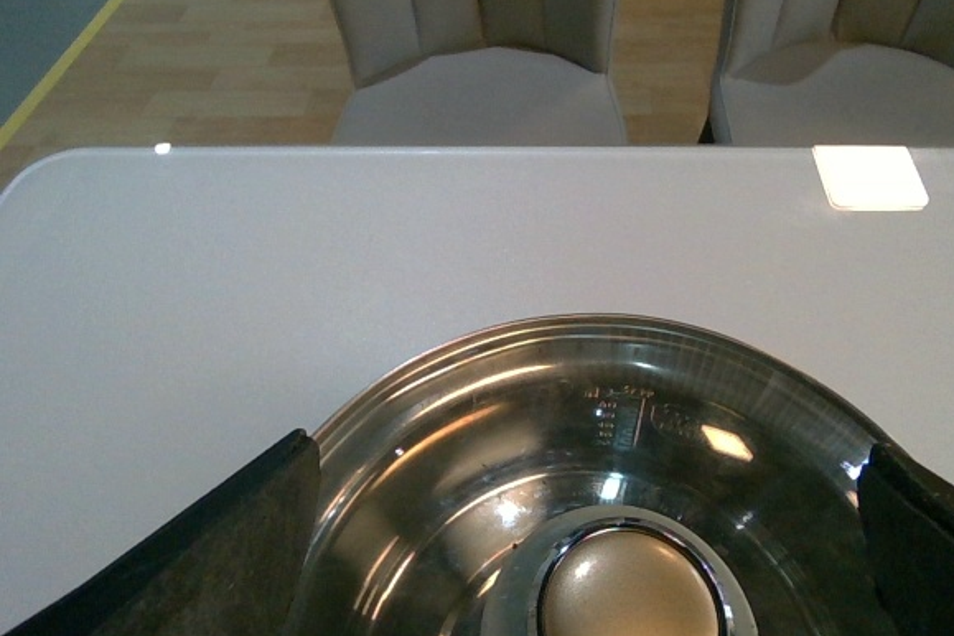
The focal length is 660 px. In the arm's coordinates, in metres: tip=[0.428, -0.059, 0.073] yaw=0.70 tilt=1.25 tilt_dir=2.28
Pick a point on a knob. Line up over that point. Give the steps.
Knob: at (635, 617)
Going straight down, the gripper lands at: (566, 594)
Gap right in the image ≈ 0.015 m
Gap up in the image ≈ -0.005 m
Image right, in the arm's axes = (cos(yaw), sin(yaw)) = (cos(0.70), sin(0.70)) = (0.765, 0.644)
Image up, in the arm's axes = (-sin(yaw), cos(yaw)) = (-0.644, 0.765)
Move = gap right · image right + gap up · image up = 0.015 · (0.765, 0.644) + (-0.005) · (-0.644, 0.765) = (0.015, 0.006) m
Goal = tip + move = (0.428, -0.059) + (0.015, 0.006) = (0.443, -0.053) m
Distance to move = √(0.015² + 0.006²) = 0.016 m
Lined up to begin with (within 0.02 m)? 0.016 < 0.02, so yes
